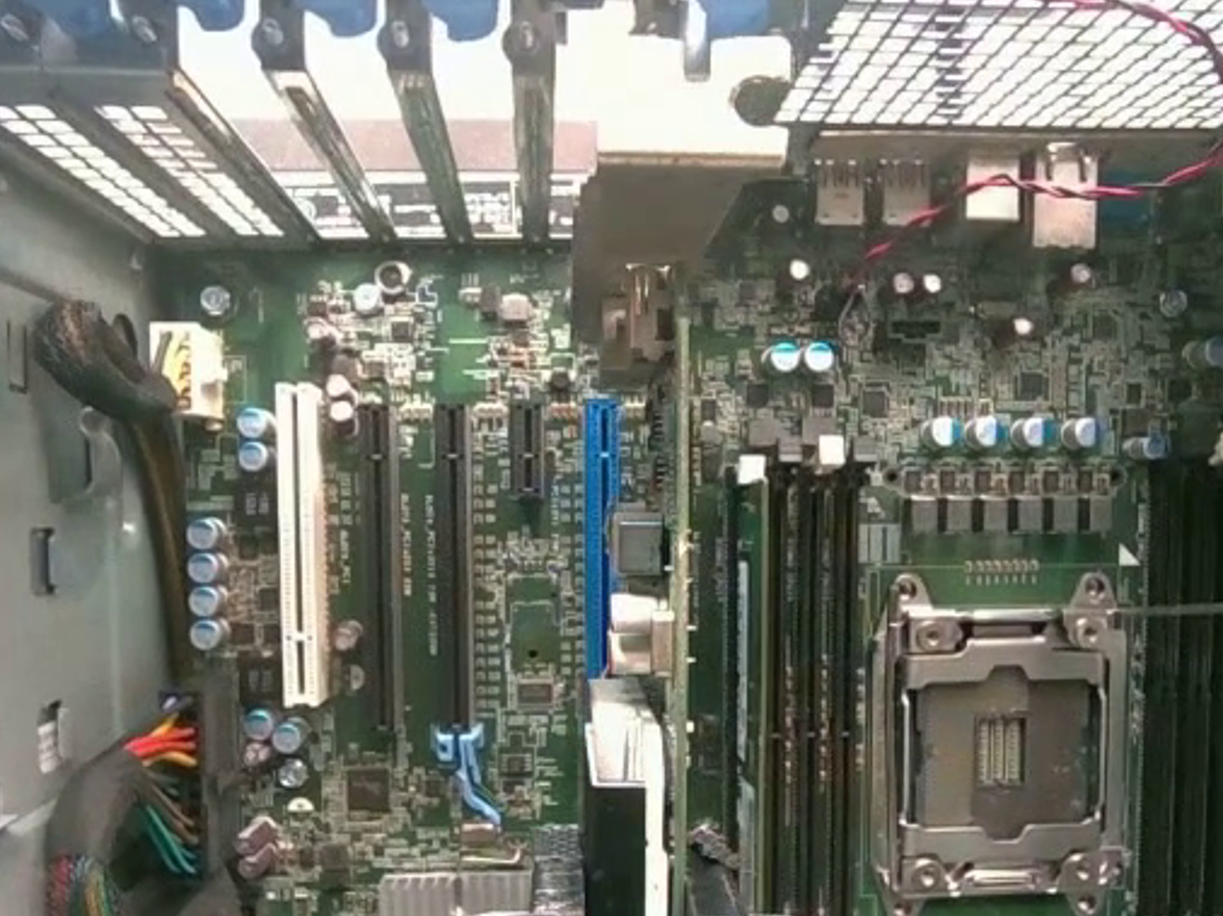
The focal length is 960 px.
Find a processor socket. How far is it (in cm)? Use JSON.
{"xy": [999, 704], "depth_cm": 27.4}
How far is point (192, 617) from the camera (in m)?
0.259
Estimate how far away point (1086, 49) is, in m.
0.189
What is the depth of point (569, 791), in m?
0.272
